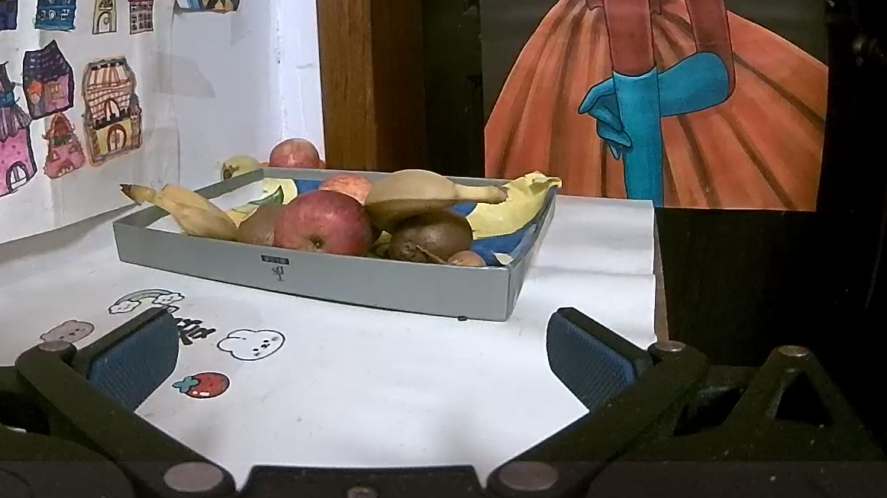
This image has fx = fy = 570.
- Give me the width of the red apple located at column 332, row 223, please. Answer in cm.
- That'd be about 4.3 cm.
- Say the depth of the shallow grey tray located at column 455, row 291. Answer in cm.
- Its depth is about 34.8 cm.
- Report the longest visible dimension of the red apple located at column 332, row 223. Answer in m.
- My estimate is 0.065 m.
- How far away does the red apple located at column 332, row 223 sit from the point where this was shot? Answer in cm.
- Somewhere near 39.1 cm.
